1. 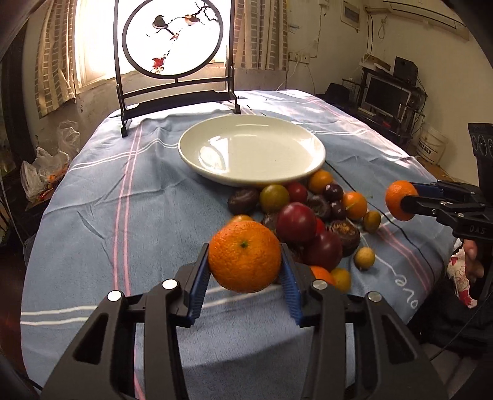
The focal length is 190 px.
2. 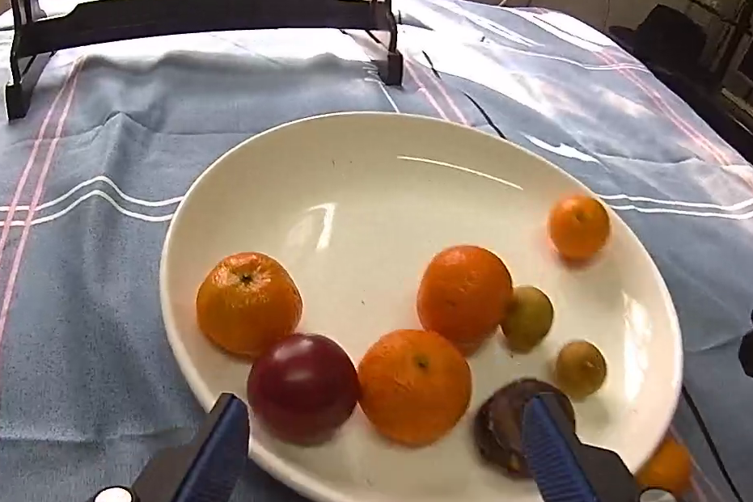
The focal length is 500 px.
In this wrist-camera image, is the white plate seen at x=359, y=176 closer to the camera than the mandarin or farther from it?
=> farther
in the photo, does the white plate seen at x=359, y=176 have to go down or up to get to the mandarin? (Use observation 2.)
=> down
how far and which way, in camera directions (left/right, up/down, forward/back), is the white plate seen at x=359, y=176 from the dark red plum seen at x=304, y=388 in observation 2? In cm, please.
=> 1.2 to the right, 9.8 up, 12.9 forward
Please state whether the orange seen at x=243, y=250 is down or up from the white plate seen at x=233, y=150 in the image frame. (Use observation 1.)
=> down
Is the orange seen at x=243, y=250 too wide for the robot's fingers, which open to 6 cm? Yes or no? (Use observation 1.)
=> No
